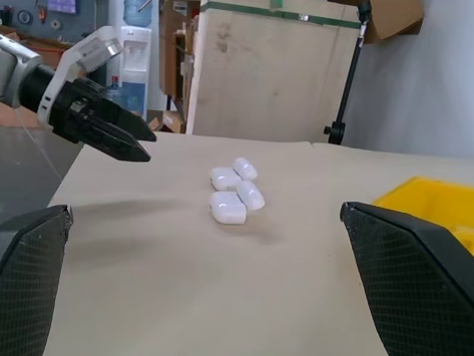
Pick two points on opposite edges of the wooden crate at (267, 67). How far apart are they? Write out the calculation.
Actual size ≈ 39.3 cm
Edge pixels: (194, 57), (346, 79)
Apparent size = √((346 − 194)² + (79 − 57)²) = 154 px
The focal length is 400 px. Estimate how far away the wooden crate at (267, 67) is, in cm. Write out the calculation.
Distance = focal length × actual size / apparent size = 400 × 39.3 / 154 = 102.1 cm
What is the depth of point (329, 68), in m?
0.996
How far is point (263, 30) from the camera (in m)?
0.949
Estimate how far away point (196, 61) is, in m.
0.996
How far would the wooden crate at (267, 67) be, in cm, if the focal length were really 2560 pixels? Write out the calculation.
Distance = focal length × actual size / apparent size = 2560 × 39.3 / 154 = 653.3 cm
